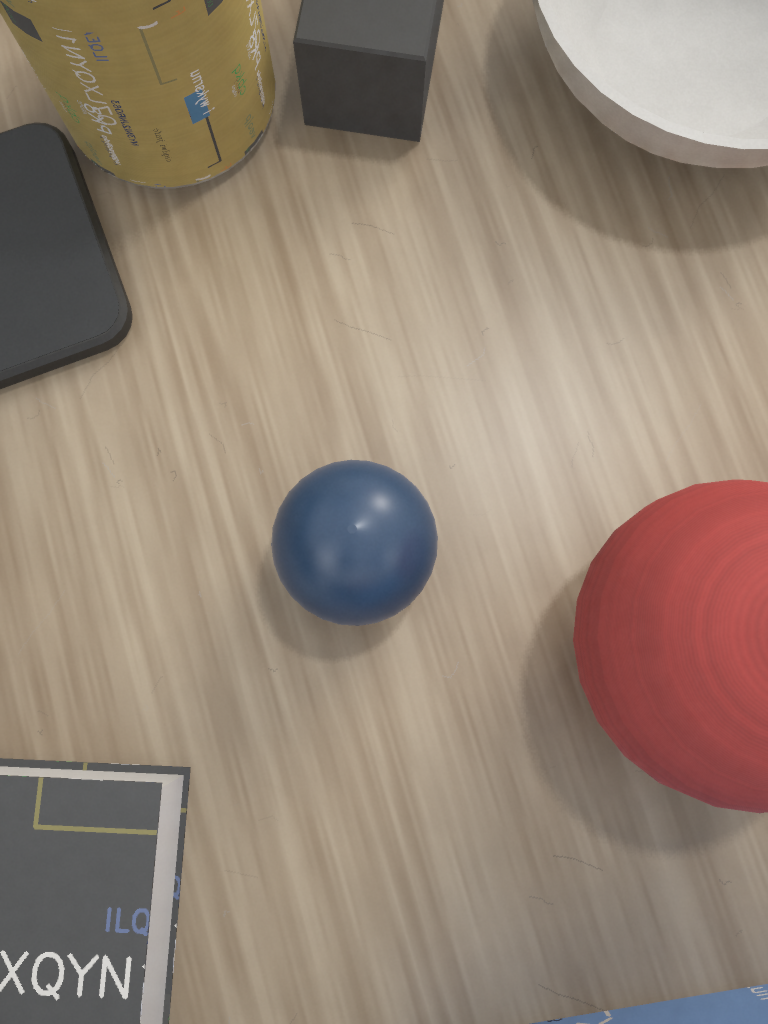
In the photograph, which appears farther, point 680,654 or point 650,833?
point 650,833

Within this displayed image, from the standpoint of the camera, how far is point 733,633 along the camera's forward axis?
0.163 meters

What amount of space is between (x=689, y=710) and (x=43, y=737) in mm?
167

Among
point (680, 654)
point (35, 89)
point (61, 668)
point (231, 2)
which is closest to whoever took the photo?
point (680, 654)

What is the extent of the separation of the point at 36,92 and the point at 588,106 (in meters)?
0.171

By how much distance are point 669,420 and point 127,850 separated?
18.5 cm

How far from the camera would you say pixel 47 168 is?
0.810 ft

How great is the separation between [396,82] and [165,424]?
0.385ft

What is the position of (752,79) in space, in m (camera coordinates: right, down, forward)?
(0.115, -0.135, 0.258)

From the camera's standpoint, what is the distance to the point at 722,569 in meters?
0.168

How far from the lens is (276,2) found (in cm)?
26.7

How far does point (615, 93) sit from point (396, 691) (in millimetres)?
171

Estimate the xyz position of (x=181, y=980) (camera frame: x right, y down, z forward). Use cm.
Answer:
(-5.3, 12.2, 21.4)

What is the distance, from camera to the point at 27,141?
0.248 meters

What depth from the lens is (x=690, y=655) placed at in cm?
16.6

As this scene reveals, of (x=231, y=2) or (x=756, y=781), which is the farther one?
(x=231, y=2)

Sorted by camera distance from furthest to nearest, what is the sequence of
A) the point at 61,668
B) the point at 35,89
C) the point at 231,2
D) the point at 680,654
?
the point at 35,89 > the point at 61,668 > the point at 231,2 > the point at 680,654

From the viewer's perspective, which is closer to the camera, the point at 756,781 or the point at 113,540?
the point at 756,781

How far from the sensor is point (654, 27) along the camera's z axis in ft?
0.858

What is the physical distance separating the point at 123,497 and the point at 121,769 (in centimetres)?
7.5

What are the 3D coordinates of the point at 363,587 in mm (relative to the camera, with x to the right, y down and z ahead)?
(-5, 18, 195)

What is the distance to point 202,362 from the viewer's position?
9.63 inches

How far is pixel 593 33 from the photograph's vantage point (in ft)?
0.852
